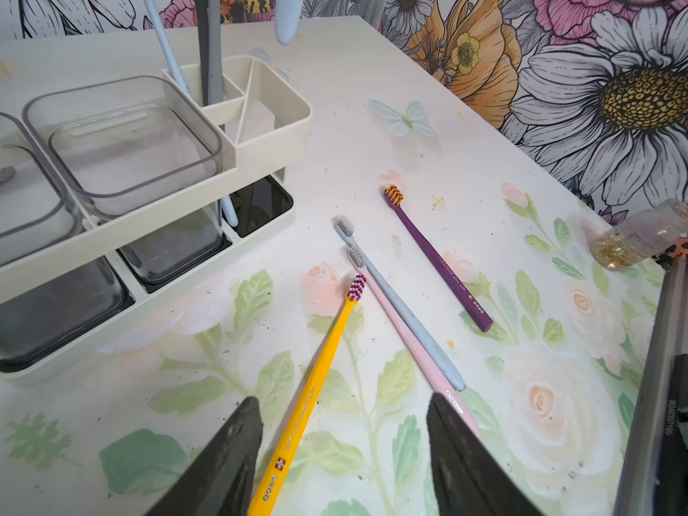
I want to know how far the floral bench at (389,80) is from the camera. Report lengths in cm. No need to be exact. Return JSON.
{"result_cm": 51}
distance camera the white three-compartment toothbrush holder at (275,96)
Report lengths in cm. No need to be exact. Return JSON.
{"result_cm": 22}
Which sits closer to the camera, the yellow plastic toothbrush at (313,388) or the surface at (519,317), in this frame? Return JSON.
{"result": "yellow plastic toothbrush at (313,388)"}
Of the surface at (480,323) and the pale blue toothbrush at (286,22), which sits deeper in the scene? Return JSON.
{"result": "surface at (480,323)"}
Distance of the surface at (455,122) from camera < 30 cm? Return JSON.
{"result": false}
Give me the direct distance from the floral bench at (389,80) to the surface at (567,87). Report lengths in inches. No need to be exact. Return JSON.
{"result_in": 12}
